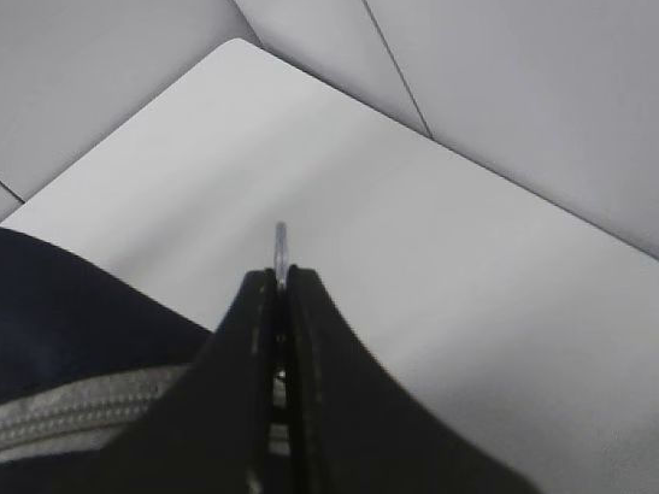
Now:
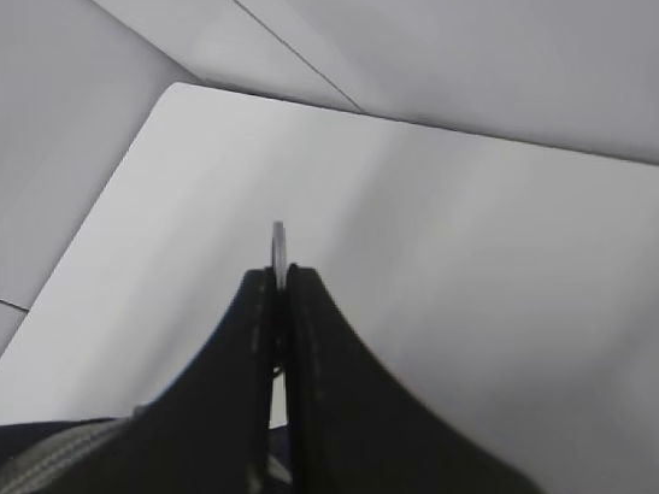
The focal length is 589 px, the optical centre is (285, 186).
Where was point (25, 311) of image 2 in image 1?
[22, 202]
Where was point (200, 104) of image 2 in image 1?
[258, 67]
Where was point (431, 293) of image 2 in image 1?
[450, 328]
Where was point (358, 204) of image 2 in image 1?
[398, 220]
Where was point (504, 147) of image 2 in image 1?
[563, 218]
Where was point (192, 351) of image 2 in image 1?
[186, 299]
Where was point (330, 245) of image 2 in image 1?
[358, 248]
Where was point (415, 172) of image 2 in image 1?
[465, 210]
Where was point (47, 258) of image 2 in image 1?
[57, 160]
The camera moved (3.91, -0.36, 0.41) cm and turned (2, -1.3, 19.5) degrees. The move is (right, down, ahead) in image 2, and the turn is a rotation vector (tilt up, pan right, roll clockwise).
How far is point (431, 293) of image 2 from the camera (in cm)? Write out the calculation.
Same point in image 1: (450, 328)
Lens distortion: small
Without the rotation = (450, 328) rotated by (-2, 1.3, -19.5) degrees = (508, 284)
Shift in x = 508 - 431 = 77 px
Pixels from centre = 508 - 285 = 223 px
Depth = (focal length * move right - pixels from centre * move ahead) / shift = (589 * 3.91 - 223 * 0.41) / 77 = (2302.99 - 91.43) / 77 = 2211.56 / 77 = 28.7 cm
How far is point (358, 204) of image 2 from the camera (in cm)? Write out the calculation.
Same point in image 1: (398, 220)
Lens distortion: small
Without the rotation = (398, 220) rotated by (-2, 1.3, -19.5) degrees = (420, 198)
Shift in x = 420 - 358 = 62 px
Pixels from centre = 420 - 285 = 135 px
Depth = (focal length * move right - pixels from centre * move ahead) / shift = (589 * 3.91 - 135 * 0.41) / 62 = (2302.99 - 55.35) / 62 = 2247.64 / 62 = 36.3 cm
